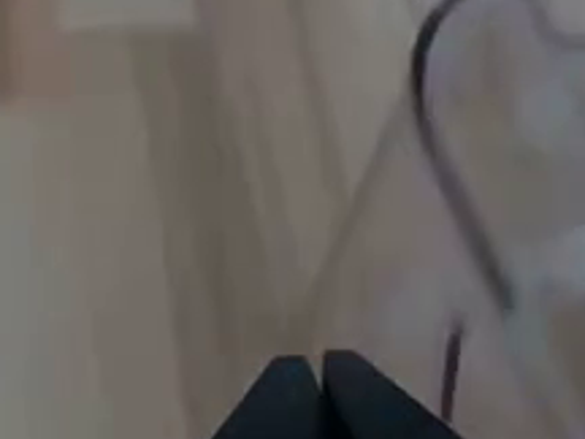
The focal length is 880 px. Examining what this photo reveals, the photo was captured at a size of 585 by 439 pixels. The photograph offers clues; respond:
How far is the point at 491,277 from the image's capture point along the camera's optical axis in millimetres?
250

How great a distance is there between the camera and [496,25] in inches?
11.77

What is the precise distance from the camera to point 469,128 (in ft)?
0.900

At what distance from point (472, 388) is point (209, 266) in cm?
7.5

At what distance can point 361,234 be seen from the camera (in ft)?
0.802

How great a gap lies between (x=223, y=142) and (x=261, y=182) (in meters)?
0.016

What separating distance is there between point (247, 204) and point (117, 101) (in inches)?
1.82

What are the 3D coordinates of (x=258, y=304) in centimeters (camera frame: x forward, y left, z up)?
(22.5, 0.9, -2.2)

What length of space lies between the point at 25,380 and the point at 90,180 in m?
0.057

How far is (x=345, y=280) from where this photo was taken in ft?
0.774

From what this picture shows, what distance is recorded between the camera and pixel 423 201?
25.6cm

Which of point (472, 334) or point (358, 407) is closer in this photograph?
point (358, 407)

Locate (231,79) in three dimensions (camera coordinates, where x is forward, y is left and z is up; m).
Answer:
(0.256, 0.018, 0.040)

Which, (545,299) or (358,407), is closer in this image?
(358,407)

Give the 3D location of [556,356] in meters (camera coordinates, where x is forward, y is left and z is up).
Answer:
(0.244, -0.071, -0.037)

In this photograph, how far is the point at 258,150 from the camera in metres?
0.247

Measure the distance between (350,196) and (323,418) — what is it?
0.543 ft

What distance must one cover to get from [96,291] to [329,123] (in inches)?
3.44

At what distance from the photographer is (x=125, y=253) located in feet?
0.724

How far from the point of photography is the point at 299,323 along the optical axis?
226mm
